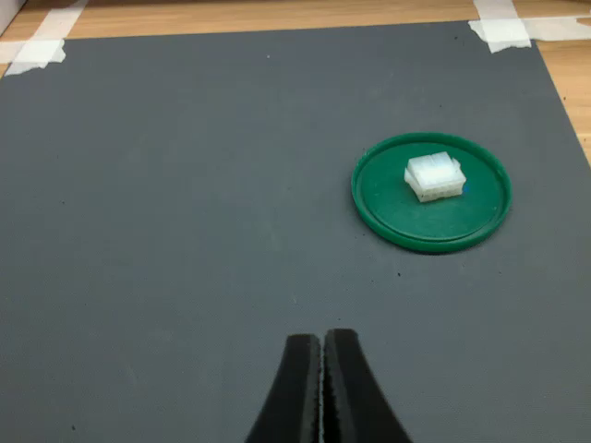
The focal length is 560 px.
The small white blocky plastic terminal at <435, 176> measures 3.0cm across.
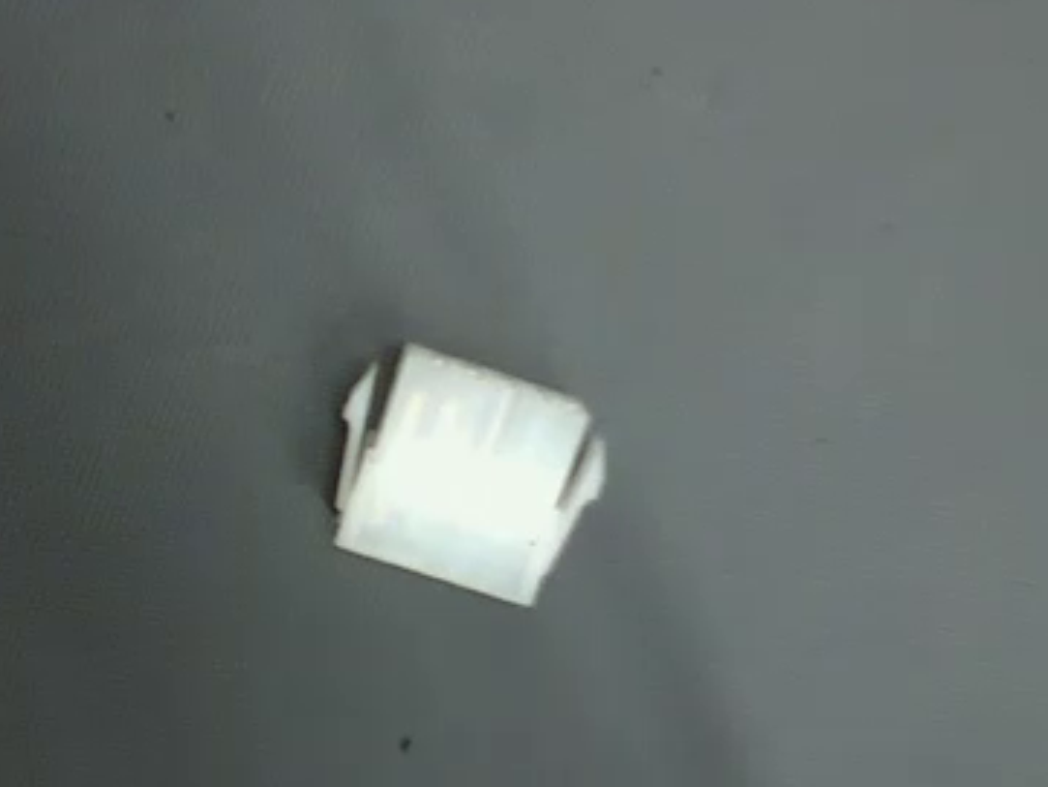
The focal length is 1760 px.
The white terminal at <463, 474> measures 3.0cm across.
